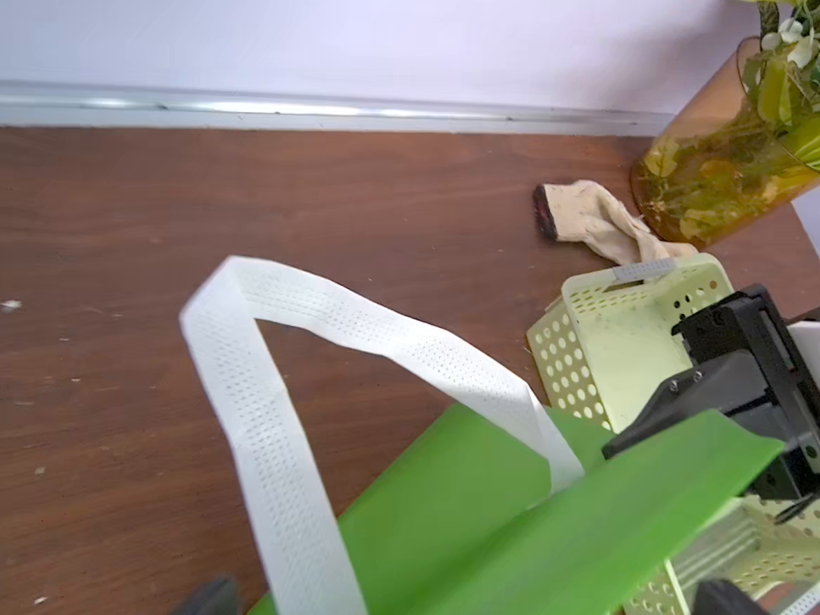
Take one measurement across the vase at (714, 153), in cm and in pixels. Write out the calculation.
Real size ~ 14.3 cm
Edges: (687, 104), (751, 221)
Size in pixels = sqrt((751 - 687)**2 + (221 - 104)**2) = 133 px
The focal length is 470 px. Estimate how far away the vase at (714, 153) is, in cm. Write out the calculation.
Distance from the camera = focal length * real size / size in pixels = 470 * 14.3 / 133 = 50.5 cm
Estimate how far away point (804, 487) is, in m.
0.23
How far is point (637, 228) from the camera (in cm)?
55.2
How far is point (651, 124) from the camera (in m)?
0.67
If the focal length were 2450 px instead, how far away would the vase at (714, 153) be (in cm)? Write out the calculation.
Distance from the camera = focal length * real size / size in pixels = 2450 * 14.3 / 133 = 263.4 cm
